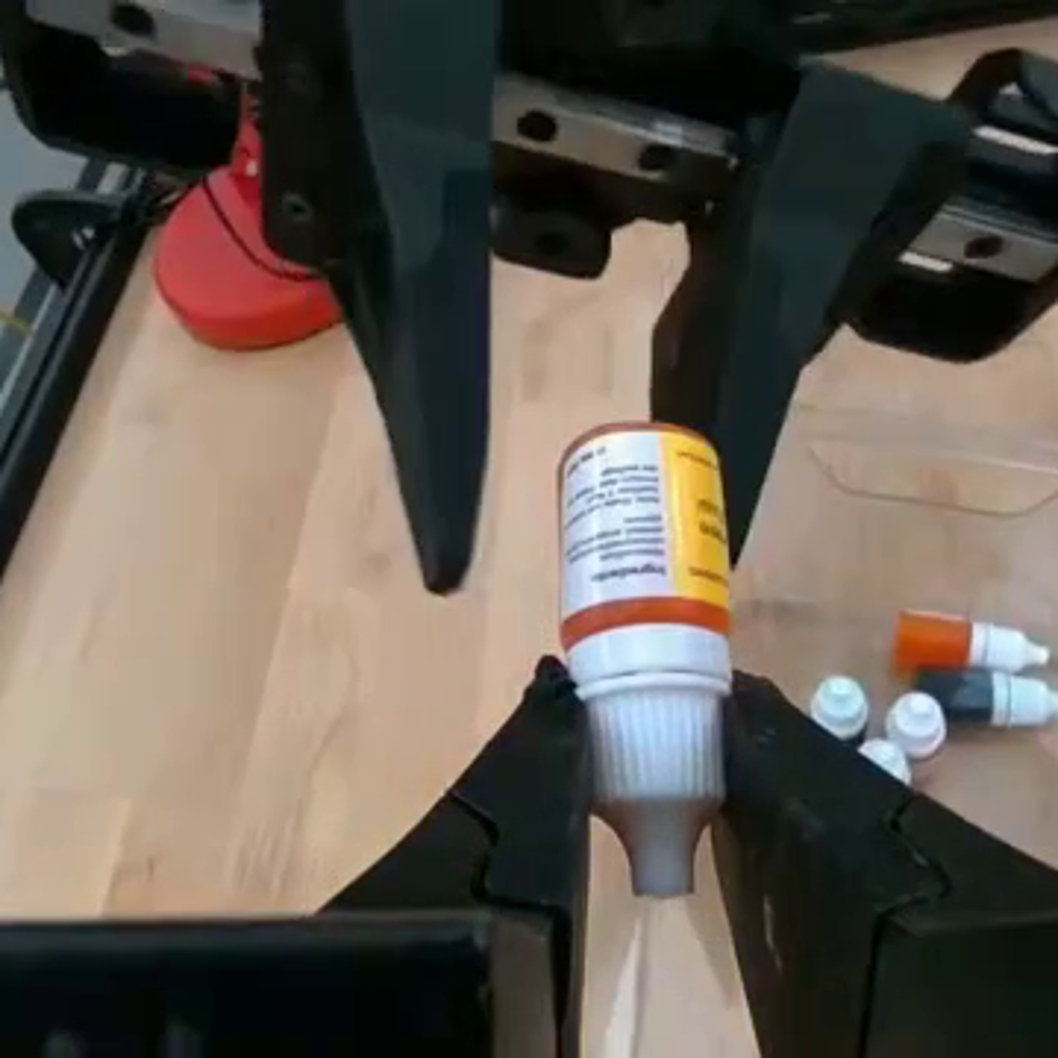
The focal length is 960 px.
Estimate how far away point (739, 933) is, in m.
0.089
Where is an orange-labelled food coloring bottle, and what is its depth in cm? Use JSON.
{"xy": [645, 559], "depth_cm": 10.0}
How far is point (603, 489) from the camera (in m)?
0.103
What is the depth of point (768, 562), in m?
0.370
